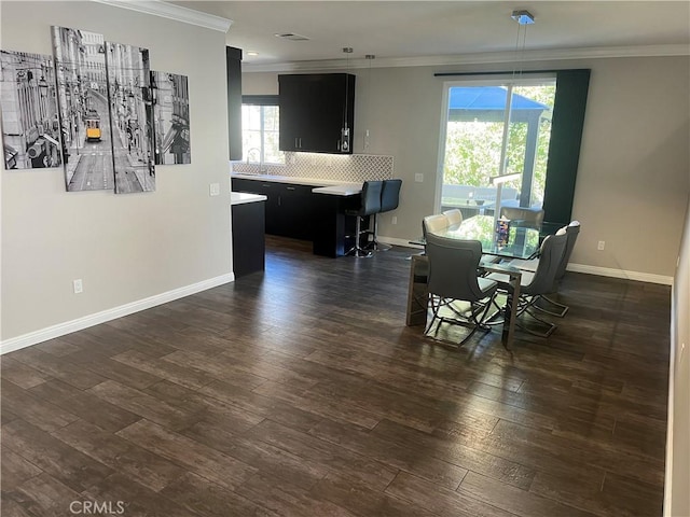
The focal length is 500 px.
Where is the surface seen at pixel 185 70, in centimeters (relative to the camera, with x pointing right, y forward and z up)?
(-146, 455, 172)

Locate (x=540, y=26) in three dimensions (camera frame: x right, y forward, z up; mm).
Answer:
(1836, 4664, 2180)

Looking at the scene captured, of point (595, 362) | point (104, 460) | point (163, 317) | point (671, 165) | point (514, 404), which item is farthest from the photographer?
point (671, 165)

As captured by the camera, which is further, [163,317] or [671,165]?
[671,165]

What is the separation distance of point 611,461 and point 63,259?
155 inches

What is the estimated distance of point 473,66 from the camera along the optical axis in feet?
21.4

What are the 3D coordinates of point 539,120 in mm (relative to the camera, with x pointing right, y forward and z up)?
(2470, 6309, 1759)

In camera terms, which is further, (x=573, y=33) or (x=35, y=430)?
(x=573, y=33)

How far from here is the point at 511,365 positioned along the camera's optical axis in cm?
365

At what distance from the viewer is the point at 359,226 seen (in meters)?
6.87

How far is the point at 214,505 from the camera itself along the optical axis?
219 centimetres

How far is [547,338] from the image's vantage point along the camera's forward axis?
4148 millimetres

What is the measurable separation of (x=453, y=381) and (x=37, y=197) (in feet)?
10.6

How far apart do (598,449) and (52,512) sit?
267 centimetres

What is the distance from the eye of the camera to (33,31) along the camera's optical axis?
342 cm

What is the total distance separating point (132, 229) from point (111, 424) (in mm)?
2041

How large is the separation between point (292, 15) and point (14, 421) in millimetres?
3782

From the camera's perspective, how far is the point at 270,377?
3348 mm

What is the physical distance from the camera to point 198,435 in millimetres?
2691

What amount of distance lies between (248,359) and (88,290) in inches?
61.2

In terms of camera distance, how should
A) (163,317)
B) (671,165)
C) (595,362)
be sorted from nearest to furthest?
(595,362) < (163,317) < (671,165)

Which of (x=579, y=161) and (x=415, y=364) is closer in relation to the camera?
(x=415, y=364)

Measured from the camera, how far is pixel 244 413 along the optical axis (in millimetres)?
2922
